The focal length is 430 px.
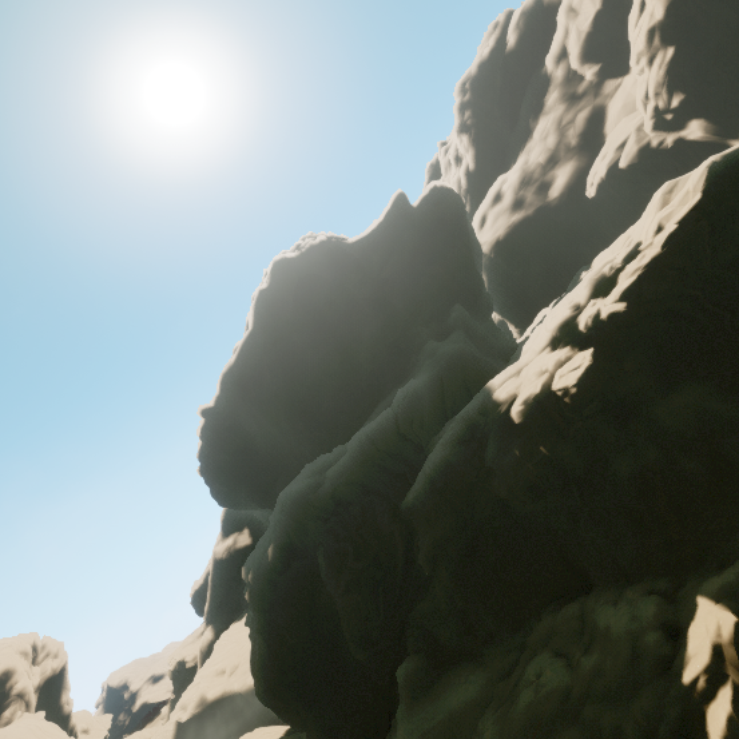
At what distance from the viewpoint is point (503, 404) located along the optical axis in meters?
22.6

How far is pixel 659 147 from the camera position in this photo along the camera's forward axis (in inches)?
2229

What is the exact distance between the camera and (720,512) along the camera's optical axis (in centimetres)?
1614

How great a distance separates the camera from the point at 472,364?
122 feet

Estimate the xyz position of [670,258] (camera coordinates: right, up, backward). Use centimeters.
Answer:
(1288, 472, -1926)

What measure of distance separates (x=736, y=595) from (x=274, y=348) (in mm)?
38667

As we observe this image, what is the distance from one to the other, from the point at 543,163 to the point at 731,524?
79.5 meters

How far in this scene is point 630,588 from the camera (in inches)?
650

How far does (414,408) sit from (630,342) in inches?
629

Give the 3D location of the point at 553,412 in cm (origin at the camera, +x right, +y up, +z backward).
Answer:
(849, -203, -2021)

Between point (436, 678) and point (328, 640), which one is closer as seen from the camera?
point (436, 678)

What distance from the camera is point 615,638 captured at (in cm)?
1527

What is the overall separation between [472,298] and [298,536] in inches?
1346

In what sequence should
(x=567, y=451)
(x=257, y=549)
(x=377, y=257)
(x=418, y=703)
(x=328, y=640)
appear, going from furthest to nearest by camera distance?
1. (x=377, y=257)
2. (x=257, y=549)
3. (x=328, y=640)
4. (x=418, y=703)
5. (x=567, y=451)

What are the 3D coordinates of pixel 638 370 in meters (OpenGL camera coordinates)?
(12.44, -0.12, -20.56)

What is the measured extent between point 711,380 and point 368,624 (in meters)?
22.5

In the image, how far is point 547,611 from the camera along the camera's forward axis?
20.3 metres

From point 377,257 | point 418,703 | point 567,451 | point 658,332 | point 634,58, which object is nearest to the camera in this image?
point 567,451

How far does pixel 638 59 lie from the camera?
5576 cm

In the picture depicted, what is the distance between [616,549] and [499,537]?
19.7ft

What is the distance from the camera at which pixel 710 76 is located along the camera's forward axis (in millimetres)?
50840

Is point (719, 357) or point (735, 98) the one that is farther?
point (735, 98)

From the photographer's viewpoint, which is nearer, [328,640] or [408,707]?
[408,707]
